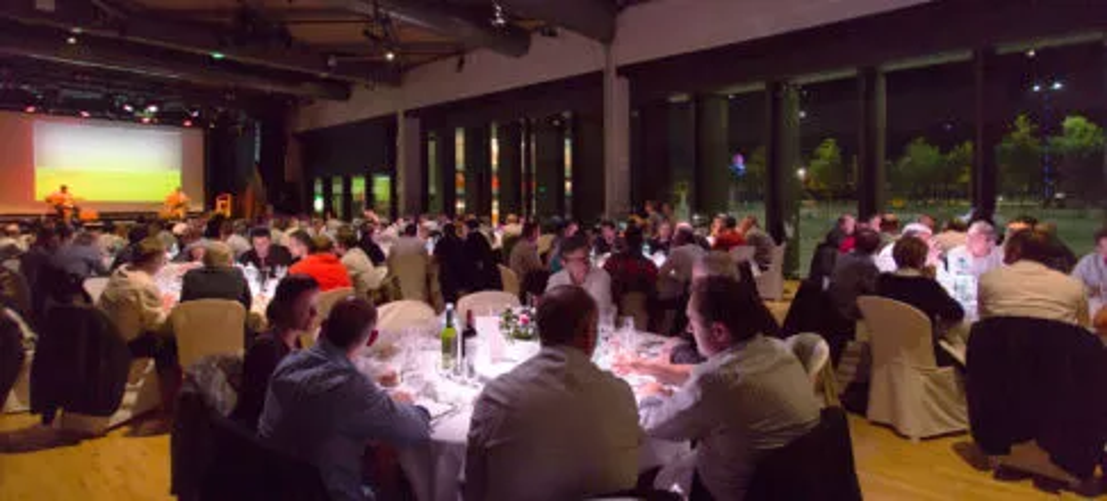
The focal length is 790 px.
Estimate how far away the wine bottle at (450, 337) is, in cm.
328.3
